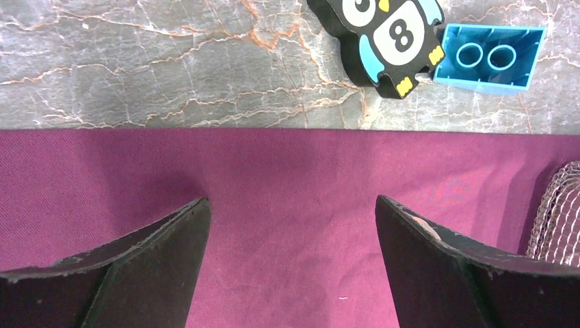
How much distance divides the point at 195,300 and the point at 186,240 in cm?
6.8

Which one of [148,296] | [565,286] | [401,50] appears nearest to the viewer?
[565,286]

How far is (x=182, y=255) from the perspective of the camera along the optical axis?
0.112 meters

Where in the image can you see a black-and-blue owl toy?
(383, 37)

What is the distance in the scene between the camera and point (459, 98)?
7.56 inches

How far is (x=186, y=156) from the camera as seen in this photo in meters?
0.144

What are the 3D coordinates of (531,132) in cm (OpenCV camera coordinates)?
(18.2, -2.5, 22.4)

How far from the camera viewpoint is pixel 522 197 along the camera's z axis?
23.8cm

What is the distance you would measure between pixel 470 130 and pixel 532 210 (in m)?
0.108

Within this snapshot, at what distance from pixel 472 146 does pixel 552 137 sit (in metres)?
0.087

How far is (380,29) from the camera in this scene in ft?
0.465

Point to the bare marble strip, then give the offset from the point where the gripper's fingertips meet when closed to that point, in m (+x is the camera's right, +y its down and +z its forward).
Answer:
(172, 67), offset (-0.053, -0.062, -0.017)

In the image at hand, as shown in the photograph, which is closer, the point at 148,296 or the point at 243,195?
the point at 148,296

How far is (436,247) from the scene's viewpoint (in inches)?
3.29

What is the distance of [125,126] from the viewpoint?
13.2 cm

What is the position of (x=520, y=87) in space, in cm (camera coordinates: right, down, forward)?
(12.2, -4.2, 15.8)

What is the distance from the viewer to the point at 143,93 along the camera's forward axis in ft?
0.429

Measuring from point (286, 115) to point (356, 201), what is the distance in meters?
0.071

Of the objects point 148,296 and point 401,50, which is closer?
point 148,296

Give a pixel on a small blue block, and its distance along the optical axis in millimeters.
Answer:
(489,58), 163 millimeters
